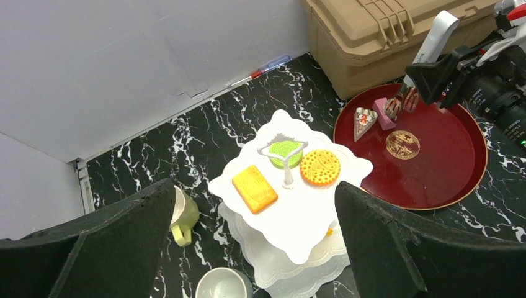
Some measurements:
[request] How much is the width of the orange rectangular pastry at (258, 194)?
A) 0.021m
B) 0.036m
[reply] B
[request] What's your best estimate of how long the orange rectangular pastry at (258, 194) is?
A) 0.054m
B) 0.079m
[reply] A
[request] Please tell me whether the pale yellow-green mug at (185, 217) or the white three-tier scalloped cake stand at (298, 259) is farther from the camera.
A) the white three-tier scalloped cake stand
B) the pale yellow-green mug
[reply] B
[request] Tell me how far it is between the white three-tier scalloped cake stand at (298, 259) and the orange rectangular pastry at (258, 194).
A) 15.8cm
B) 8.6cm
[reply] B
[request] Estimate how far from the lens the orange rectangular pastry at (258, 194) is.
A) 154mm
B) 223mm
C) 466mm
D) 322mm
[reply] D
